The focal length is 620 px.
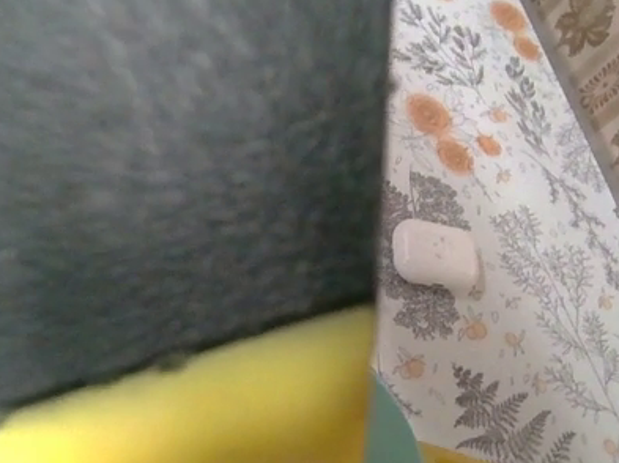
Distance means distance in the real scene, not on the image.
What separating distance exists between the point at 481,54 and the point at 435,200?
0.182 m

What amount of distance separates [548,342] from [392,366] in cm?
12.4

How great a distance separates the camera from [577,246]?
19.38 inches

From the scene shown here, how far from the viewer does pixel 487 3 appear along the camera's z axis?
61.2 centimetres

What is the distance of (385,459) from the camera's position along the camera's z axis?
0.231ft

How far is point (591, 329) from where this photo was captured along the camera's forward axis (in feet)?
1.496

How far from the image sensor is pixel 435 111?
1.675 feet

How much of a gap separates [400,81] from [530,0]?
24.9 cm

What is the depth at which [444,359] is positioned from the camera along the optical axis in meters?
0.399

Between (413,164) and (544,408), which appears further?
(413,164)

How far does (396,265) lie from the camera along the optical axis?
0.413 meters

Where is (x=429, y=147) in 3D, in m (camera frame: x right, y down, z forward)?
(0.091, -0.065, 0.487)

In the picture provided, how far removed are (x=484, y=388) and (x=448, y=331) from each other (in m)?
0.041

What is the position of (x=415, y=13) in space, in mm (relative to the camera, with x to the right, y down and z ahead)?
(93, -194, 564)

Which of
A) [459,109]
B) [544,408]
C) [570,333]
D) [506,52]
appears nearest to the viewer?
[544,408]

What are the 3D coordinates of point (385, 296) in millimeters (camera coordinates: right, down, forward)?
(48, 43, 406)

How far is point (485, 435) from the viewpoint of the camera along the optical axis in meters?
0.383

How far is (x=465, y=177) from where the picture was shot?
48.6 cm

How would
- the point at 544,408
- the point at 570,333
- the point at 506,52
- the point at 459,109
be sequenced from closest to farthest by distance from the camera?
the point at 544,408
the point at 570,333
the point at 459,109
the point at 506,52

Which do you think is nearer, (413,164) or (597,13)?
(413,164)

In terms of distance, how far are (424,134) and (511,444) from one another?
0.768 feet

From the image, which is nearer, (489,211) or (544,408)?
(544,408)

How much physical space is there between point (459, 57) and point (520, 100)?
0.212ft
